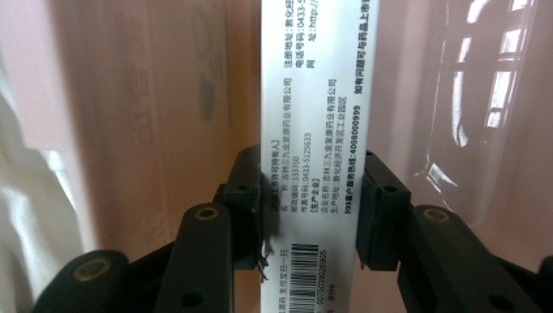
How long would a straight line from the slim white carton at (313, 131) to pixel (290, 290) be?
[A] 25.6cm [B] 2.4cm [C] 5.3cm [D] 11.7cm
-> C
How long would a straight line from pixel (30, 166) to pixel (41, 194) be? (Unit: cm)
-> 1.8cm
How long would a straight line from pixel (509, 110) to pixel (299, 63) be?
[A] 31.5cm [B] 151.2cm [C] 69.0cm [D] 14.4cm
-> D
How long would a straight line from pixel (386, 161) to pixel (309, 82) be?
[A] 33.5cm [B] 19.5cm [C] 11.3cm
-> C
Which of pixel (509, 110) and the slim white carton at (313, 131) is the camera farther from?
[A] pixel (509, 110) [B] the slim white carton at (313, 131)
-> A
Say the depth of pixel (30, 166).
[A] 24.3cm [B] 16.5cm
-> B
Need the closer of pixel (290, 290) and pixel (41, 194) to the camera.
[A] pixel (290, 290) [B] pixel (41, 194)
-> A
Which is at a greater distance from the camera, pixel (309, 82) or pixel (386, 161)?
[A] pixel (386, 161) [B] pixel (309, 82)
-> A
